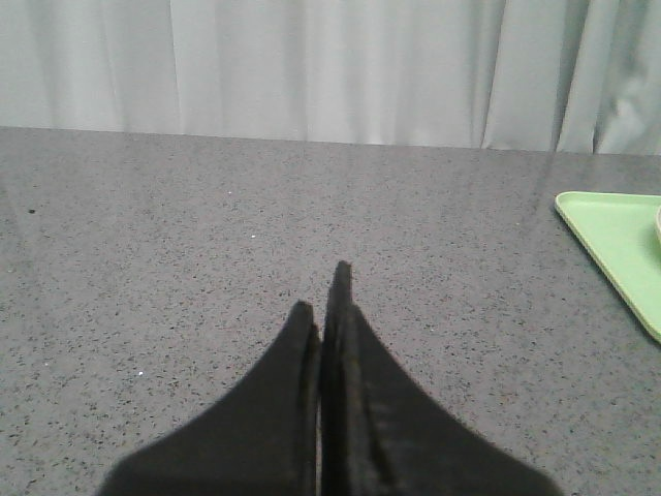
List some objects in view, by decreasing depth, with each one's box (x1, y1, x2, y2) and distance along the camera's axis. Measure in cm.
white curtain: [0, 0, 661, 154]; 70.2 cm
green cutting board: [556, 191, 661, 342]; 53.9 cm

